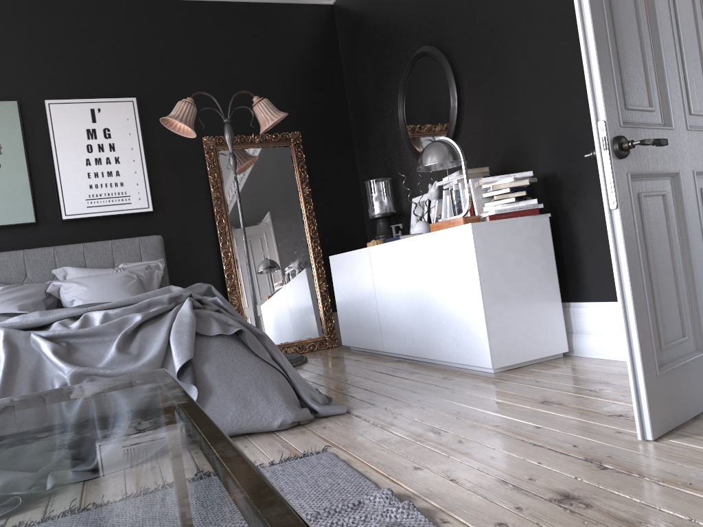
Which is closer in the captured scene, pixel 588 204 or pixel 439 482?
pixel 439 482

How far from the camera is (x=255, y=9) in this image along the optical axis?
6092 millimetres

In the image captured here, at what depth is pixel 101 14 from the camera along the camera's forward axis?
18.2ft

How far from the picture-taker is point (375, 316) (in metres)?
4.88

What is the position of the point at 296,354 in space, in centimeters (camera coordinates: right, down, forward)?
(-49, 69, 537)

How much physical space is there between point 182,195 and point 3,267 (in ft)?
5.33

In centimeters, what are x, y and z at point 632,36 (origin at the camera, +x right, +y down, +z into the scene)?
(102, -87, 221)

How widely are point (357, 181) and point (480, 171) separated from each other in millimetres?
2482

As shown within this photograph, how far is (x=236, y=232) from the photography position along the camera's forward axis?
5801mm

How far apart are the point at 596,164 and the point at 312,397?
2.04m

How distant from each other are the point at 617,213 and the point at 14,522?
78.1 inches

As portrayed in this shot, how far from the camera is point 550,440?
2.21 metres

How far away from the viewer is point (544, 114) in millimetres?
3722

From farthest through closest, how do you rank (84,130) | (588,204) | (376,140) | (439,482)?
(376,140), (84,130), (588,204), (439,482)

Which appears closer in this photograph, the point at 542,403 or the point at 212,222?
the point at 542,403

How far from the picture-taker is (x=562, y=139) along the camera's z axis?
3.61 meters

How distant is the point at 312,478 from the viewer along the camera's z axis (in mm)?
2148

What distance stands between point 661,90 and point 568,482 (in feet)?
4.89

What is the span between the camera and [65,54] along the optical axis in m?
5.42

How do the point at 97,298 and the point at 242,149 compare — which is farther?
the point at 242,149

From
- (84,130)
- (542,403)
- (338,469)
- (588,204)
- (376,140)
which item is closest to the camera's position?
(338,469)

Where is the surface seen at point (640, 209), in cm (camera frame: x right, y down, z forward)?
(101, -23, 213)

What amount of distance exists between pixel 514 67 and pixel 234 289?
124 inches
